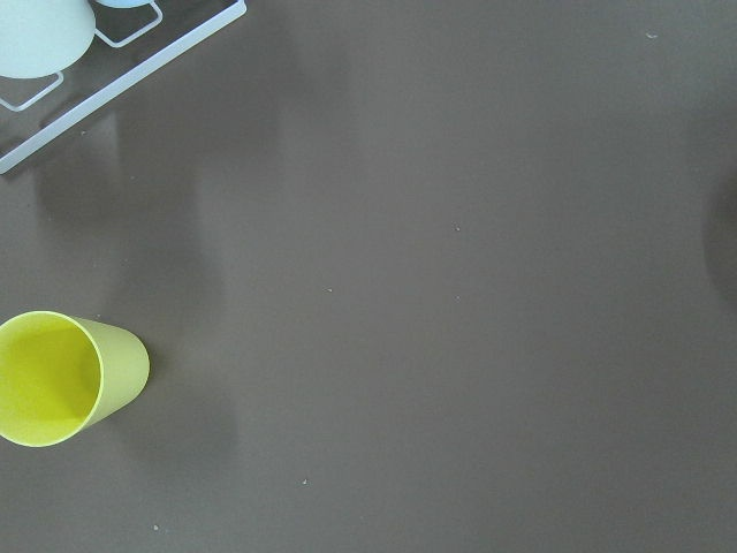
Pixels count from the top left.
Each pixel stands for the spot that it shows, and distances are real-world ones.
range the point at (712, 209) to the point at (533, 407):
18.7 cm
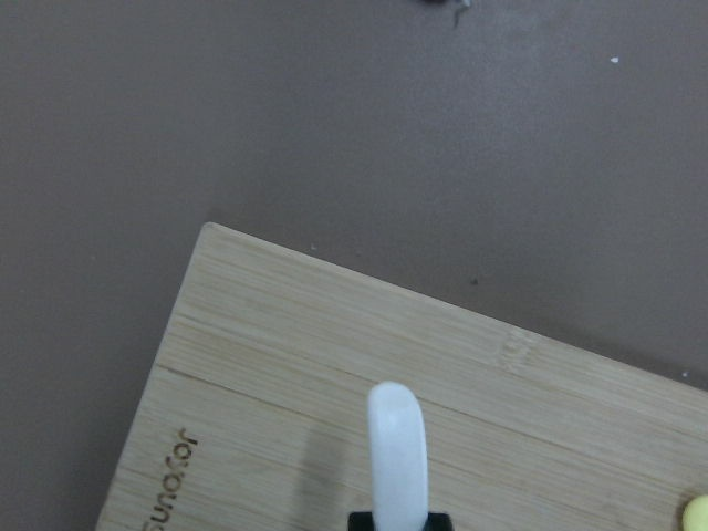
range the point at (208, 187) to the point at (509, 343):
15.1 cm
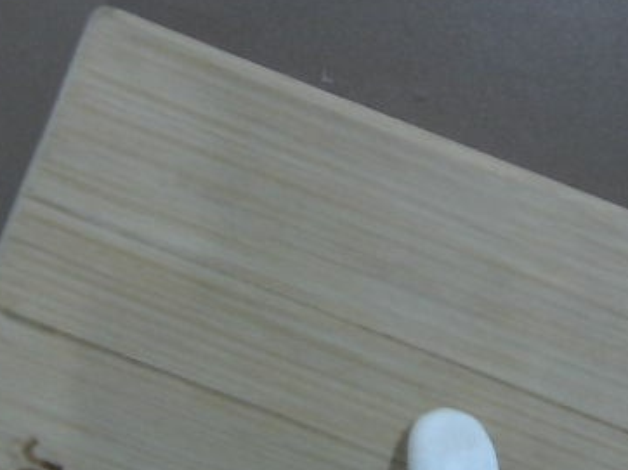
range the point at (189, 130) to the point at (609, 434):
10.4 cm
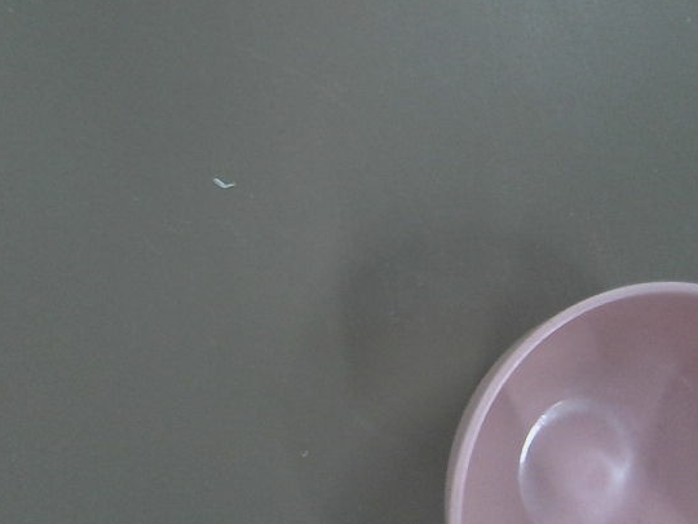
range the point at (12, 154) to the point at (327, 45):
12.2 cm
